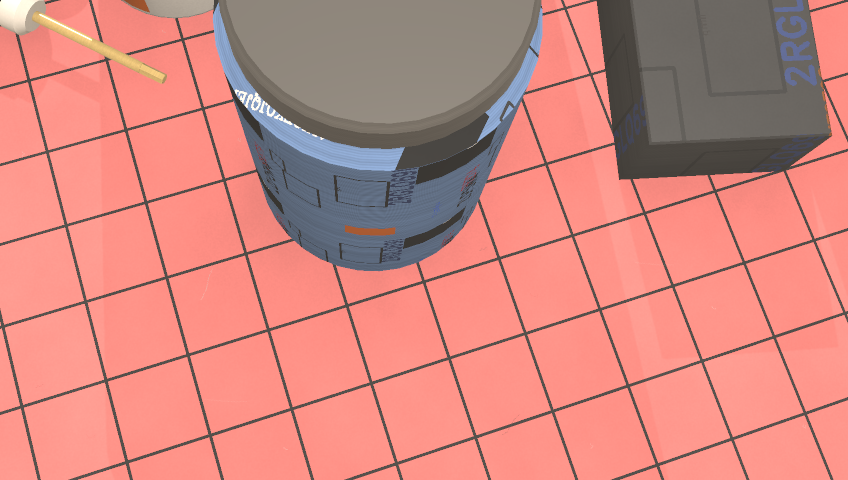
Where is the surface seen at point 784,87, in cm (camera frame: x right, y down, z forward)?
(13.3, -5.6, 36.4)

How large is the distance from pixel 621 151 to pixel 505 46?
160 mm

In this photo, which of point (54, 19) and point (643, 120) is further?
point (54, 19)

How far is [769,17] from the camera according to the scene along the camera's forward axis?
1.214 feet

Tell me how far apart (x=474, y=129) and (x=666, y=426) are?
175mm

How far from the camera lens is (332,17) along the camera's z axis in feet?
0.79

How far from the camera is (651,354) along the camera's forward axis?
0.38 metres

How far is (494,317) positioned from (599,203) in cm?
6.4

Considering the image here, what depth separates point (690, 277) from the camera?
1.280 feet

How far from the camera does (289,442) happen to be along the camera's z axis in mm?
365

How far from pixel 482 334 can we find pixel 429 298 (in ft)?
0.08

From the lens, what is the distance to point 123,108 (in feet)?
1.28

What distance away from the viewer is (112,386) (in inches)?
14.39

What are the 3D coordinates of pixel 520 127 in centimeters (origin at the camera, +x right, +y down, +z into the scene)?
(3.9, -4.6, 40.0)

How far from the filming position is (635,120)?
1.215 feet

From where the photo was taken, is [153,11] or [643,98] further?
[153,11]

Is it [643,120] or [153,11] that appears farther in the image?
[153,11]

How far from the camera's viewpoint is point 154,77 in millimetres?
383

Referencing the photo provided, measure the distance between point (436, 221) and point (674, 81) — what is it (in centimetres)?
10.9

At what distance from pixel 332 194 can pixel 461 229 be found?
0.11m

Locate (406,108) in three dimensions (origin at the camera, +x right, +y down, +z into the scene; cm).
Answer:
(-0.4, -3.2, 23.7)
